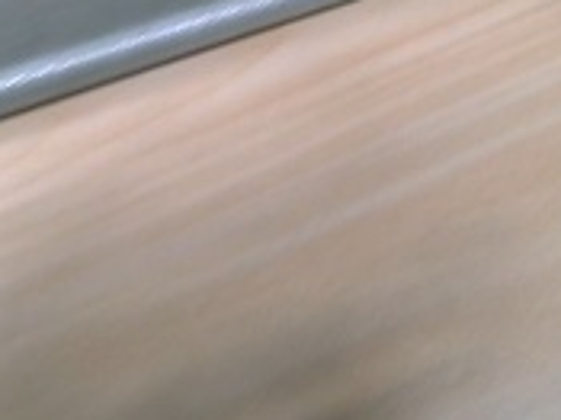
Which of the two, the point at column 248, row 88 or the point at column 149, row 418, is further from the camera?
the point at column 248, row 88

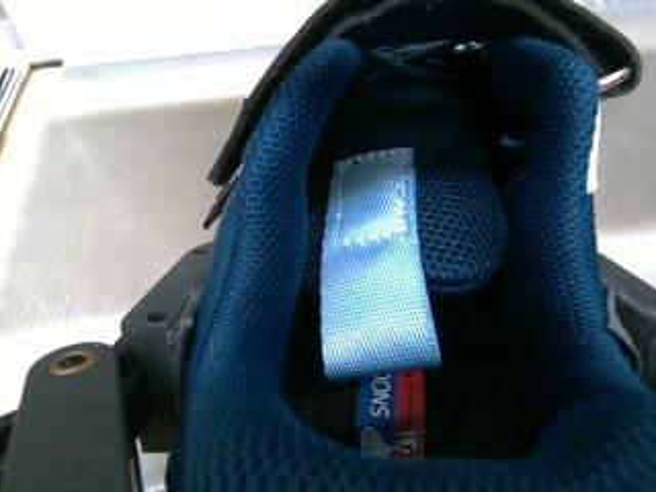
Which of the two, the point at column 33, row 326 or the point at column 193, row 382, is further from the camera?
the point at column 33, row 326

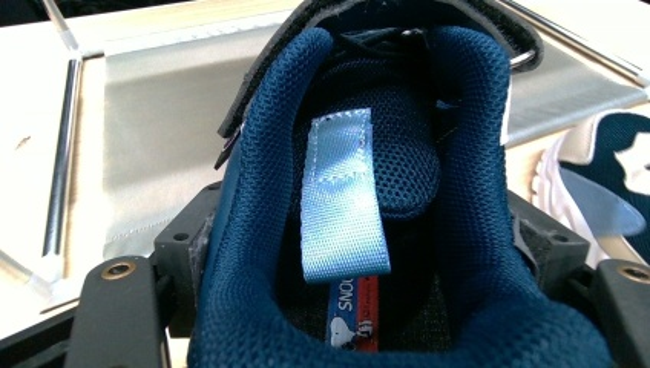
Which of the two, the point at column 131, row 244 or the point at column 230, row 218, is further from the camera?
the point at column 131, row 244

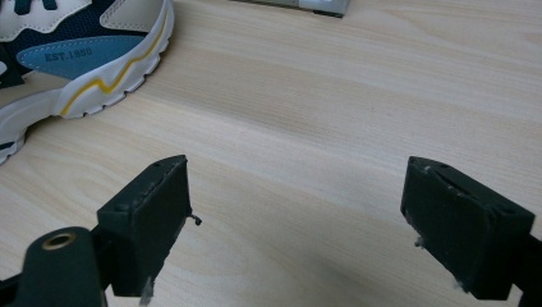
Which of the two, the point at column 232, row 196 or the point at column 165, row 200, is further from the camera?
the point at column 232, row 196

